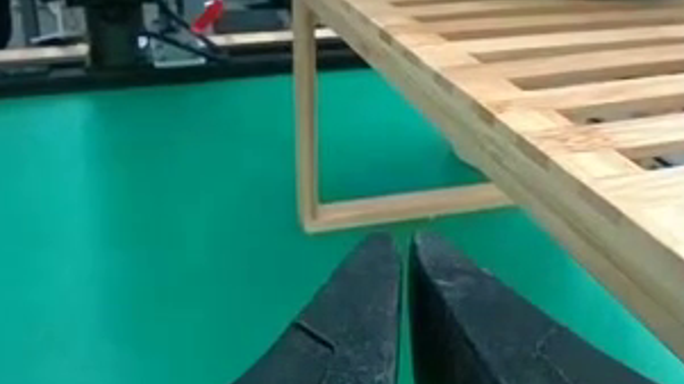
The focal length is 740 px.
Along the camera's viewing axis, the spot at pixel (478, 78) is 20.5 centimeters out.
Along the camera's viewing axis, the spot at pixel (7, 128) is 63.4 centimeters out.
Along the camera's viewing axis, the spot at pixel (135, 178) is 54.0 centimeters out.
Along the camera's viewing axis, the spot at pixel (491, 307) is 8.0 centimeters out.
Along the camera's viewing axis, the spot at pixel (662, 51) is 22.6 centimeters out.
